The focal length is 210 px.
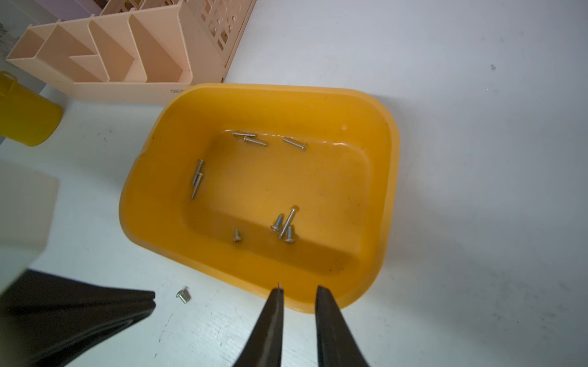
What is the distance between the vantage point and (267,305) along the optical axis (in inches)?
3.18

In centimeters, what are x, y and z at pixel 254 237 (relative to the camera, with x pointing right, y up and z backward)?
(-4.1, -5.4, -22.0)

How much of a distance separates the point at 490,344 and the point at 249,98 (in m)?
0.283

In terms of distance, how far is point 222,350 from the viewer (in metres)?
0.194

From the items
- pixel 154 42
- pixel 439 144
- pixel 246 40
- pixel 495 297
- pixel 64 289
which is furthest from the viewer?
pixel 246 40

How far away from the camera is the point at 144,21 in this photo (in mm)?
264

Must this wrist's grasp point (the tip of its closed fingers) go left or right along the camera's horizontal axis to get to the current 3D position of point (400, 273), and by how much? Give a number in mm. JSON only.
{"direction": "right", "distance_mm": 93}

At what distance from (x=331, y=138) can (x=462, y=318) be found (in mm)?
184

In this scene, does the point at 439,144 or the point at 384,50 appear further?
the point at 384,50

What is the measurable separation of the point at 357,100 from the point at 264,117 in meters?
0.107

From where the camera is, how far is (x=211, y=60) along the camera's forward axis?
28.7 centimetres

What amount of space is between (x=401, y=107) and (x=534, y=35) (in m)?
0.153

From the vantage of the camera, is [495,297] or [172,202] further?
[172,202]

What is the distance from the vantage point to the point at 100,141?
339mm

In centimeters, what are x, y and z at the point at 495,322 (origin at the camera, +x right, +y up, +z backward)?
(15.2, -9.9, -15.6)

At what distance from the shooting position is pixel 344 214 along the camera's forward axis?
205mm

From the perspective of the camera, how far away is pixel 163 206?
23.7cm

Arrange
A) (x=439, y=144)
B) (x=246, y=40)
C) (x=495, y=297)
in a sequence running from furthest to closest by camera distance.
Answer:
(x=246, y=40) > (x=439, y=144) > (x=495, y=297)

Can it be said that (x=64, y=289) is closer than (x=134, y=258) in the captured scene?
Yes

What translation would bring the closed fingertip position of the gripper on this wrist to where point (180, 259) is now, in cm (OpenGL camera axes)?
(-9.5, -0.9, -7.5)

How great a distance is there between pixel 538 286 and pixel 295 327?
0.193 m

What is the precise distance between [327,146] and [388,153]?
82mm

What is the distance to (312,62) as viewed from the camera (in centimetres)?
28.5

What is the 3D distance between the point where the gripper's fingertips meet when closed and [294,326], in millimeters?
115

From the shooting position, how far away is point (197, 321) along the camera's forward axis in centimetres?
20.8

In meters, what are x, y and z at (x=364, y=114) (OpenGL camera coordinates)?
(0.063, 0.057, -0.184)

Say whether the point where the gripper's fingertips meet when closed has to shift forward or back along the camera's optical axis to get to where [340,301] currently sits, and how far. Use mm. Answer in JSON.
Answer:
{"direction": "forward", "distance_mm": 38}
